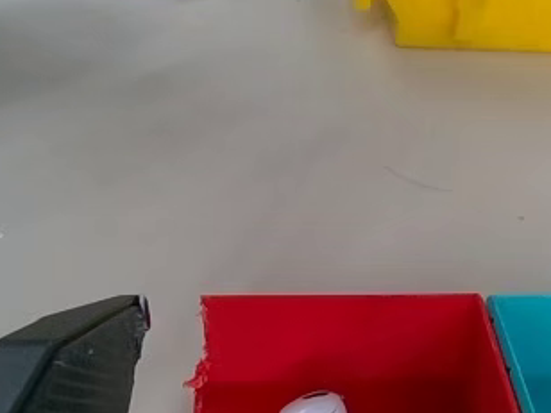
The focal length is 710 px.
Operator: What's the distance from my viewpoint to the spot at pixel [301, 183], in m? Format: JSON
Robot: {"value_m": 0.293}
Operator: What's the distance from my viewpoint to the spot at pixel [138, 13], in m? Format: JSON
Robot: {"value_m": 0.430}
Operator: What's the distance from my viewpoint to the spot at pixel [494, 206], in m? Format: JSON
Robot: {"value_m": 0.283}
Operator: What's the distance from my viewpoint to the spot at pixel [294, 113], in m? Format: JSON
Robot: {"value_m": 0.341}
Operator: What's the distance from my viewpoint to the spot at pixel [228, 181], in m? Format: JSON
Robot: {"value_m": 0.291}
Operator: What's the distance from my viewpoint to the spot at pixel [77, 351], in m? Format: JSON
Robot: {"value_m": 0.080}
